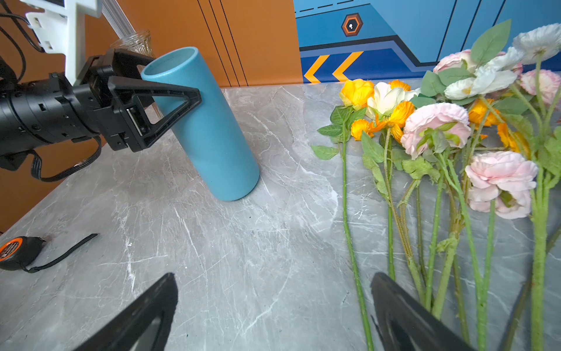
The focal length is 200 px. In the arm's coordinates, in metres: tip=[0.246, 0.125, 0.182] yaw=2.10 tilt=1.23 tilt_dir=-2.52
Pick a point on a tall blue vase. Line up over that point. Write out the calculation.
Tall blue vase: pixel (207, 132)
Spot straight below the gripper: (310, 328)
Offset right in the image ~ -0.096 m
Offset up in the image ~ 0.185 m
Image right, in the arm's axes = (cos(yaw), sin(yaw)) = (cos(2.10), sin(2.10)) = (-0.505, 0.863)
Image up, in the arm's axes = (-sin(yaw), cos(yaw)) = (-0.863, -0.505)
Move = offset right * image right + offset up * image up = -0.096 * (-0.505, 0.863) + 0.185 * (-0.863, -0.505) = (-0.111, -0.176) m
New position = tip + move = (0.246, 0.125) + (-0.111, -0.176) = (0.135, -0.051) m
Length of the move = sqrt((-0.111)**2 + (-0.176)**2) = 0.208 m
Lined up to begin with (within 0.02 m)? 0.208 >= 0.02, so no
